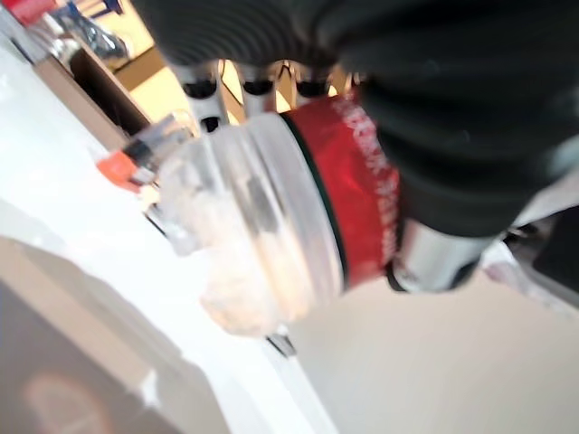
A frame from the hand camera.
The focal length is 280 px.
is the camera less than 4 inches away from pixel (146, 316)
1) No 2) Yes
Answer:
1
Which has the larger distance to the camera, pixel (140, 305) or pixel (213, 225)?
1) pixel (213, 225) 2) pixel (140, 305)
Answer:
2
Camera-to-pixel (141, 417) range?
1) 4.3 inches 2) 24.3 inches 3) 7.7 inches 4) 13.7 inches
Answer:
1
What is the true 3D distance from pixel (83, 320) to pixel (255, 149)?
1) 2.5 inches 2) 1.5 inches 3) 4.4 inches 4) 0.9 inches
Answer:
3
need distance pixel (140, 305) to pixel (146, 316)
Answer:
0.4 inches
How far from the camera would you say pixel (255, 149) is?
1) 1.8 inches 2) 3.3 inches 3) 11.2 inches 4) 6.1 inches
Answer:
2
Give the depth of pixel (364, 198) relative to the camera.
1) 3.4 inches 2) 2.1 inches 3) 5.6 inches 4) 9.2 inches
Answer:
1
